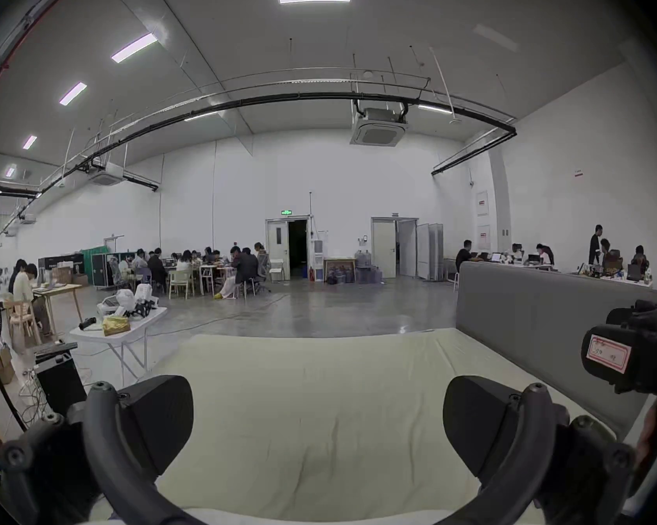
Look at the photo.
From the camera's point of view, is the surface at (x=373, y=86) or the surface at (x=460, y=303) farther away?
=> The surface at (x=373, y=86)
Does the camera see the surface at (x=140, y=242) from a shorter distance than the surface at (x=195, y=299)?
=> Nope
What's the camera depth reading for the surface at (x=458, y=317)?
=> 1.44 m
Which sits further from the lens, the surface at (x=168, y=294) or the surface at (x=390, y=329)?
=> The surface at (x=168, y=294)
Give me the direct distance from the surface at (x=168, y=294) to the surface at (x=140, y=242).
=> 4.11 m
